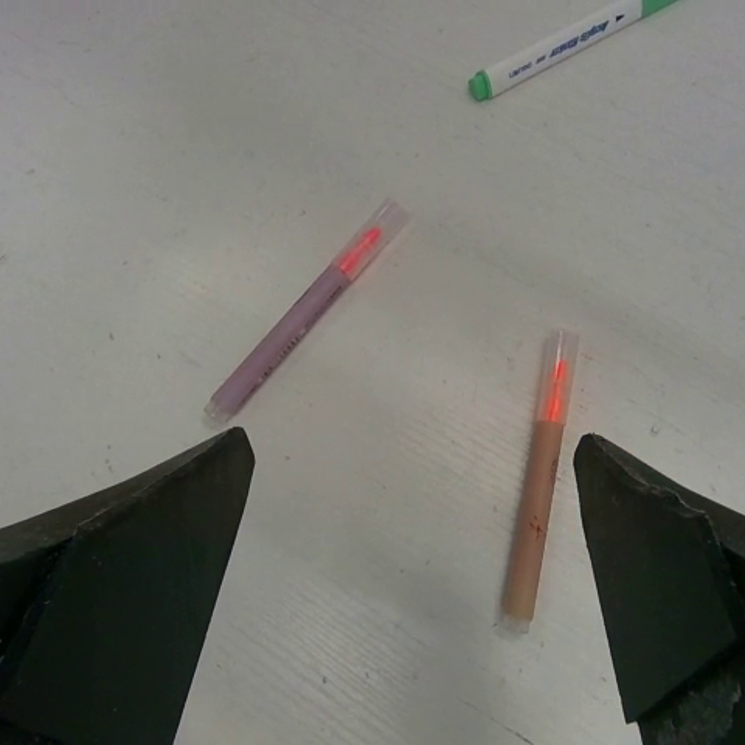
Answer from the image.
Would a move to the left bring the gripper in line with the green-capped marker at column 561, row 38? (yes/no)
no
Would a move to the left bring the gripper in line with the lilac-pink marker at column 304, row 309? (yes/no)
yes
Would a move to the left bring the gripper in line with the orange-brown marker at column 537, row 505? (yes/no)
no
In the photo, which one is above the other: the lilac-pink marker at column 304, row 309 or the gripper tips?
the lilac-pink marker at column 304, row 309
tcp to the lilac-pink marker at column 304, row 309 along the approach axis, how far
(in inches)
4.0 in
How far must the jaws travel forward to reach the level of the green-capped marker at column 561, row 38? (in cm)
22.3 cm
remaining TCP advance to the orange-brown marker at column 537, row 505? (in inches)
1.2 in
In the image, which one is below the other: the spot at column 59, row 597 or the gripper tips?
the spot at column 59, row 597
